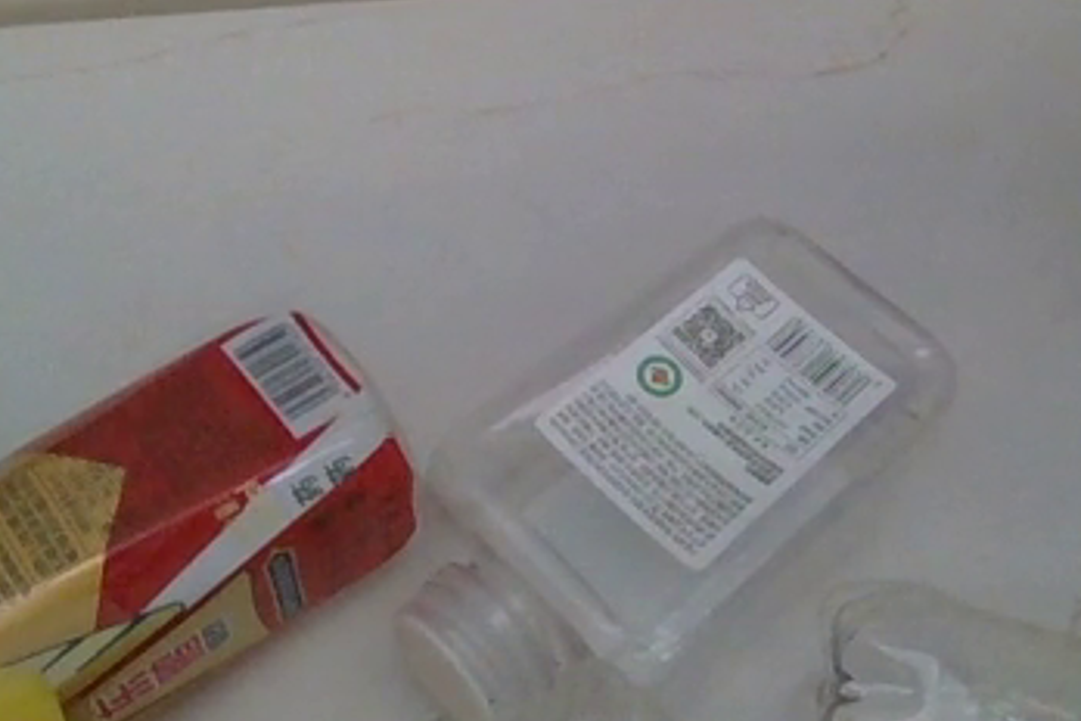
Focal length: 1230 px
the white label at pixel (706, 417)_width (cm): 5.8
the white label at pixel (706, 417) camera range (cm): 32.9
